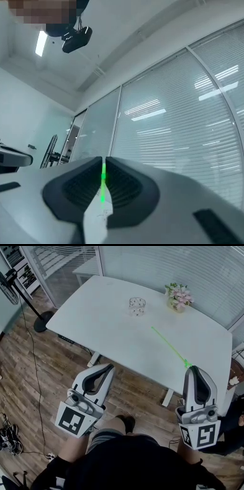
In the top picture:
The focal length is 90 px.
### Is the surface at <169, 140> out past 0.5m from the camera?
Yes

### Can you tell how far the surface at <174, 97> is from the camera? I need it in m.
The depth is 0.81m.

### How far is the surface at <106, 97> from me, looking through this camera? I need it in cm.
About 173cm.

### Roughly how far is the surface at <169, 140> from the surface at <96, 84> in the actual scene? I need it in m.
approx 2.41m

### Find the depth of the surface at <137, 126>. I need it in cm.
96cm from the camera.

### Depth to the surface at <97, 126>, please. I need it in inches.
I'd say 58in.

